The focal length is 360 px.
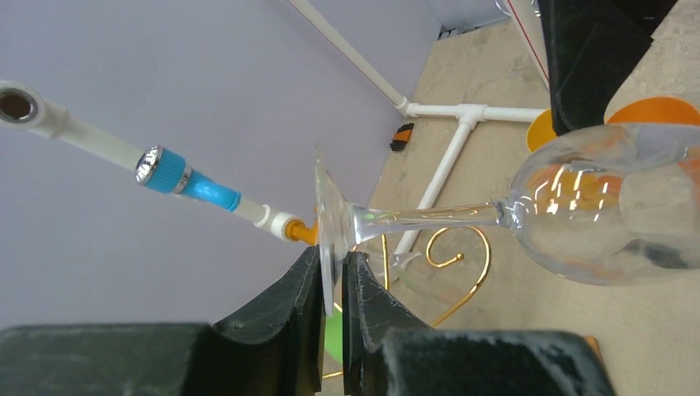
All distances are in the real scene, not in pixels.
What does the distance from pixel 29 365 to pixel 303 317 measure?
0.059 meters

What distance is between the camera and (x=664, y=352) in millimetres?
409

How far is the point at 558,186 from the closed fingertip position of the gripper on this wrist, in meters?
0.090

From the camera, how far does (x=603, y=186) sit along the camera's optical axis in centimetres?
12.5

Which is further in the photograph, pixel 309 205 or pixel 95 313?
pixel 309 205

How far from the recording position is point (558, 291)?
1.658 ft

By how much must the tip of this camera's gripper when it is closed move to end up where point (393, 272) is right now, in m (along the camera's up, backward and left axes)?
(-0.118, -0.544, -0.083)

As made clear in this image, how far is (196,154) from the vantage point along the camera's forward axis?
1.924ft

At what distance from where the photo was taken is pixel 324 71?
0.733 metres

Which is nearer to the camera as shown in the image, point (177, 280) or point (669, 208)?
point (669, 208)

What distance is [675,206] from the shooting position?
119 mm

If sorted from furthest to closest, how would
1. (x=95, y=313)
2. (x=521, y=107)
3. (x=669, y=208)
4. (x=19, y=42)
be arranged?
1. (x=521, y=107)
2. (x=95, y=313)
3. (x=19, y=42)
4. (x=669, y=208)

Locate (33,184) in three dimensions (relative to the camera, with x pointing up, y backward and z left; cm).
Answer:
(2.0, -46.3, 42.2)

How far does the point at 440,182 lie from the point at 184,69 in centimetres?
49.1

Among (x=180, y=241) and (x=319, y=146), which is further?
(x=319, y=146)

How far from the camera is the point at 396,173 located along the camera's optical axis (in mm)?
824

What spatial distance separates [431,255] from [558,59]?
537 mm

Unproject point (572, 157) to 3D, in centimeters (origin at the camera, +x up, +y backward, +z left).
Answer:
(1.6, -13.4, -8.3)

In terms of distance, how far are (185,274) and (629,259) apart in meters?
0.611

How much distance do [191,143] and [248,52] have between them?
7.53 inches

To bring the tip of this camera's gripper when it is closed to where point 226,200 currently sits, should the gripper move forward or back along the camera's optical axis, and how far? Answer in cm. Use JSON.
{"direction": "forward", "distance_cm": 17.3}

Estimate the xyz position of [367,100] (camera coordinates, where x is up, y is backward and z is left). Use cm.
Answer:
(22.7, -81.7, -3.1)

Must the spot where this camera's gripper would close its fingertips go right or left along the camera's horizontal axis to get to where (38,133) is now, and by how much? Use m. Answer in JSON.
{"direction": "left", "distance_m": 0.276}

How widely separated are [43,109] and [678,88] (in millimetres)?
773

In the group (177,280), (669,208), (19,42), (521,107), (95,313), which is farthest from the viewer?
(521,107)

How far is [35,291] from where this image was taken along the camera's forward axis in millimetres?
472

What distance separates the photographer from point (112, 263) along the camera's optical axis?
0.525 m
